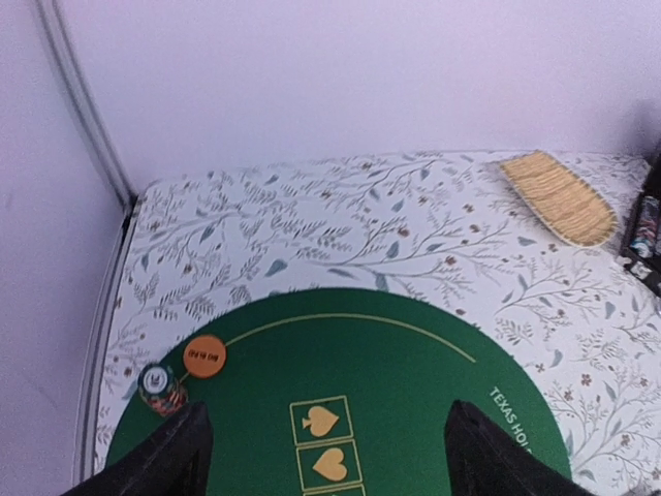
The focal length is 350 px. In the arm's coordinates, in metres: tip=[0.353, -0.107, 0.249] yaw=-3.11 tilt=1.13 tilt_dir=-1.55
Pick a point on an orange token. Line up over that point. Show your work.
Orange token: pixel (205, 357)
Spot straight below the gripper: (327, 466)
Offset right in the image ≈ -0.132 m
Offset up in the image ≈ 0.109 m
Image right, in the arm's axes = (cos(yaw), sin(yaw)) = (cos(-3.11), sin(-3.11)) = (-1.000, -0.032)
Image up, in the arm's axes = (-sin(yaw), cos(yaw)) = (0.032, -1.000)
Move = offset right * image right + offset up * image up = -0.132 * (-1.000, -0.032) + 0.109 * (0.032, -1.000) = (0.135, -0.105) m
New position = tip + move = (0.353, -0.107) + (0.135, -0.105) = (0.488, -0.212) m
Length of the move = sqrt(0.135^2 + (-0.105)^2) = 0.171 m
Already lined up (within 0.02 m)? 0.171 >= 0.02, so no
